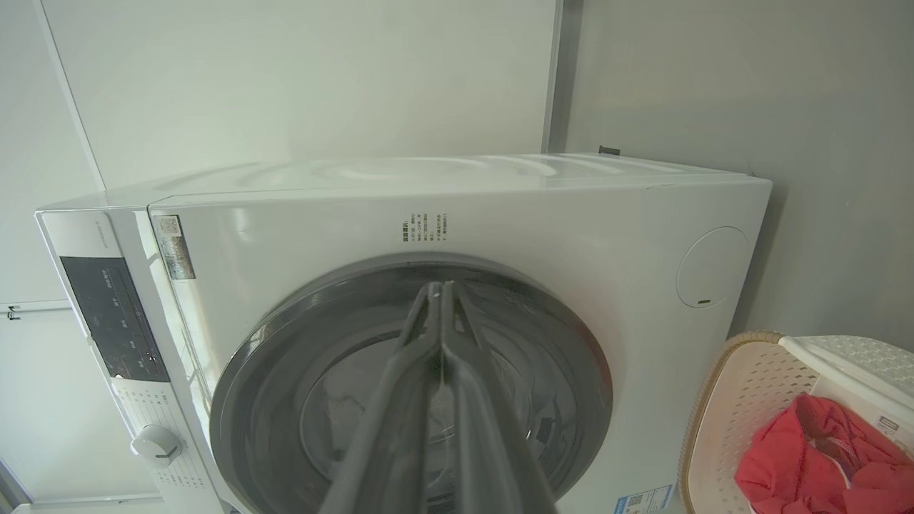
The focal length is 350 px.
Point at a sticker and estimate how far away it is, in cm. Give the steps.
Position in the image: (423, 229)
Endpoints: (400, 227), (448, 227)
Span in pixels = 448 - 400 = 48 px
Physical span: about 5.0 cm
Depth = focal length * physical span / span in pixels = 350 * 5.0 / 48 = 36.5 cm
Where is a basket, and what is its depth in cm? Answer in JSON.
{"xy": [845, 368], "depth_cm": 25.9}
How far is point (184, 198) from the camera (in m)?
0.353
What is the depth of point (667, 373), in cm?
51.1
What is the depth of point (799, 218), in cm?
42.3
